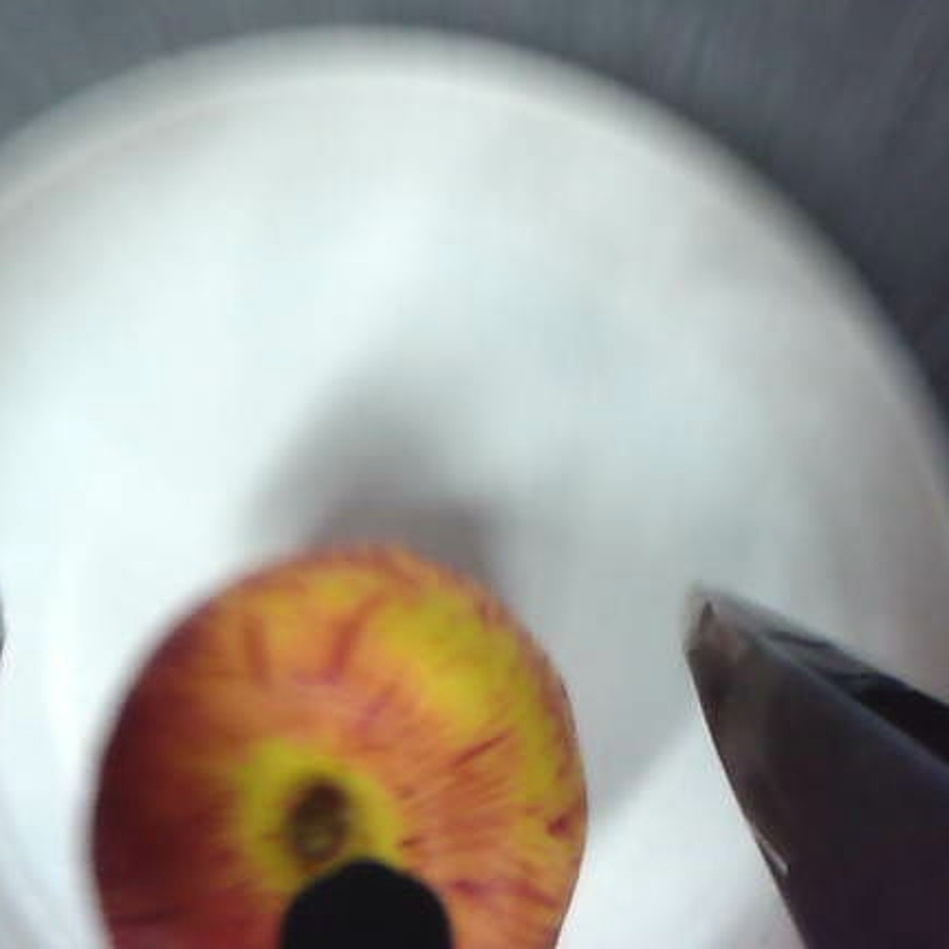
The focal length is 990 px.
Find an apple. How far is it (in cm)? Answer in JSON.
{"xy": [344, 762], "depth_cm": 11.5}
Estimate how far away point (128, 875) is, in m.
0.118
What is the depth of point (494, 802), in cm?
11.6
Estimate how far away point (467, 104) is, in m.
0.173
